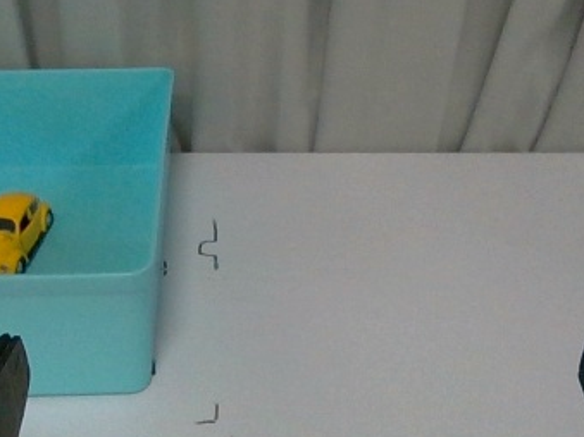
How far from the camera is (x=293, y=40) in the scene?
59.3 centimetres

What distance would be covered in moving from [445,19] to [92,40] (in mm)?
304

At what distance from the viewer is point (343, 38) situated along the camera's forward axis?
23.50 inches

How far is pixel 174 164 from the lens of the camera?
677mm

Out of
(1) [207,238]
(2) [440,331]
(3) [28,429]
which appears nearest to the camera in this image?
(3) [28,429]

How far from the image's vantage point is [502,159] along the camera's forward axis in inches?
27.70

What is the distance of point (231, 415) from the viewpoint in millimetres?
416

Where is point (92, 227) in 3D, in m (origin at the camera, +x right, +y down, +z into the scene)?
(-0.164, 0.008, 0.554)

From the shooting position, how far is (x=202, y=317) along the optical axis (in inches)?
19.04

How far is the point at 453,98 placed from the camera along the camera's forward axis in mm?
655

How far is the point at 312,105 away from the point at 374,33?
0.087 meters

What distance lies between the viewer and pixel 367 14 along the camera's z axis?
586 millimetres

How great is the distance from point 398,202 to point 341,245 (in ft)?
0.310

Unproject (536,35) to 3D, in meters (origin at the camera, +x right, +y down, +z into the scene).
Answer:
(0.214, -0.162, 0.618)

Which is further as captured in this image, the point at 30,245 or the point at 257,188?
the point at 257,188

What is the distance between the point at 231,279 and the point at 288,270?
0.150 feet

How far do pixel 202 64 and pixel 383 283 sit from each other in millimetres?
249

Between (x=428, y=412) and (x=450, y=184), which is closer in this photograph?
(x=428, y=412)

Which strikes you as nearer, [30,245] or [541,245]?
[30,245]

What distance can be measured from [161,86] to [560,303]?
367 mm

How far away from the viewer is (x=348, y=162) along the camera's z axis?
68.5 centimetres

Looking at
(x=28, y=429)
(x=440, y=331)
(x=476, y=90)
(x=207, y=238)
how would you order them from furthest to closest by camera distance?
(x=476, y=90) > (x=207, y=238) > (x=440, y=331) > (x=28, y=429)

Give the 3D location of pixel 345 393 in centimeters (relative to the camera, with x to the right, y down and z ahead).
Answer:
(3.3, 10.9, 43.8)
